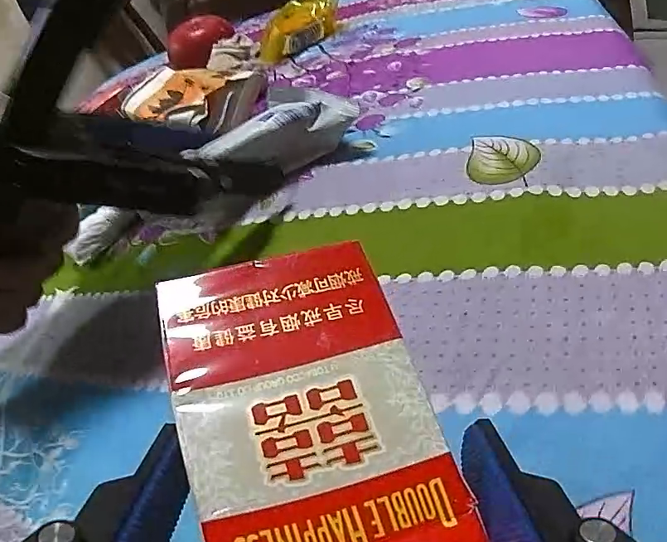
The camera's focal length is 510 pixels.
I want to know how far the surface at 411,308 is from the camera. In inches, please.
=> 7.7 inches
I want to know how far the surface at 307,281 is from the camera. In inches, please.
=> 5.2 inches
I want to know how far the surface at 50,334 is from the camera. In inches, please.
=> 10.9 inches
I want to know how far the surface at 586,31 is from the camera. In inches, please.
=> 13.4 inches
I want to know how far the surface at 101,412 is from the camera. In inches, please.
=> 8.4 inches
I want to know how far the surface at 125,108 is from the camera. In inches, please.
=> 15.0 inches
